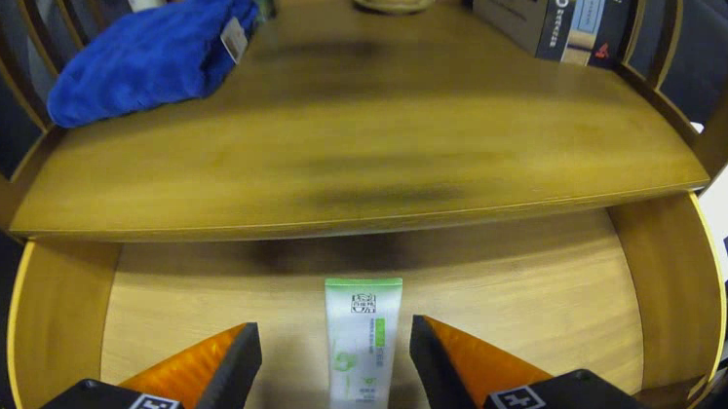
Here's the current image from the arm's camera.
What's the depth of the towel seen at (149, 60) in this frame?

18.7 cm

What's the depth of point (440, 241) in this frame?

25.7 cm

What's the depth of the countertop seen at (343, 132) in this frame?

19.4 cm

What's the depth of point (333, 148) in this frame?

18.6 cm

What's the depth of point (572, 256) in this frame?

24.5 cm

What's the depth of point (524, 316) in this frame?

21.7 cm

Give me the depth of point (515, 385).

8.3 cm

